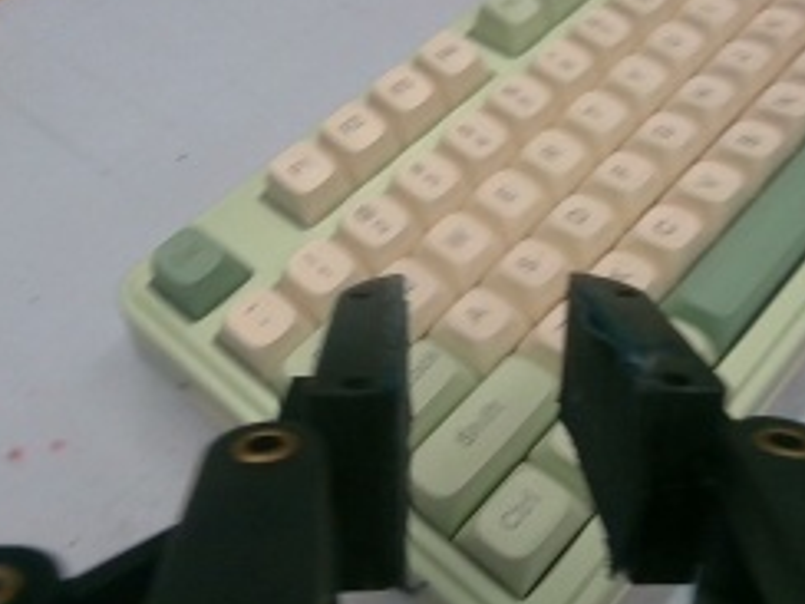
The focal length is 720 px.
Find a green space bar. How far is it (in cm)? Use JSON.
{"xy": [734, 282], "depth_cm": 16.2}
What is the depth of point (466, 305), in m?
0.165
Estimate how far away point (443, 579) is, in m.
0.141
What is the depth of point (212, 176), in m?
0.247
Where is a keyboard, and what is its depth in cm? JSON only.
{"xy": [687, 143], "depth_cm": 18.5}
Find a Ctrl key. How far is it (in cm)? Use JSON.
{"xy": [199, 275], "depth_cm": 17.2}
